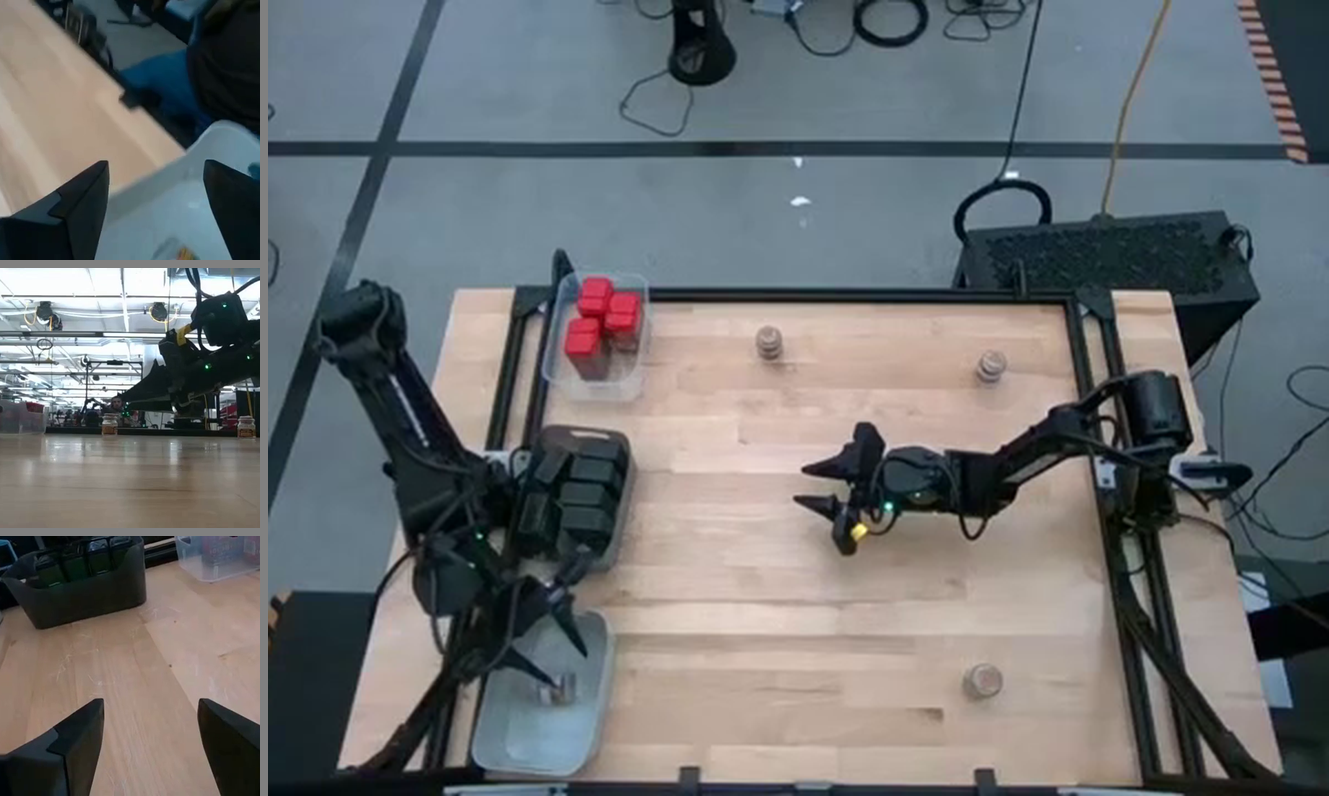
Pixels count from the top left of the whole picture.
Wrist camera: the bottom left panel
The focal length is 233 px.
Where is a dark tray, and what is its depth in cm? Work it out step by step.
Location: (85, 596)
Edge pixels: (14, 595), (145, 569)
Size in the image = sqrt((145 - 14)**2 + (595 - 569)**2) = 134 px
Actual size ~ 18.2 cm
Distance = focal length * actual size / size in the image = 233 * 18.2 / 134 = 31.6 cm
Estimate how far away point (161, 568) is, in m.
0.46
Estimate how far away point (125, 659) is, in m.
0.25
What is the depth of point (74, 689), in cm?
23.0
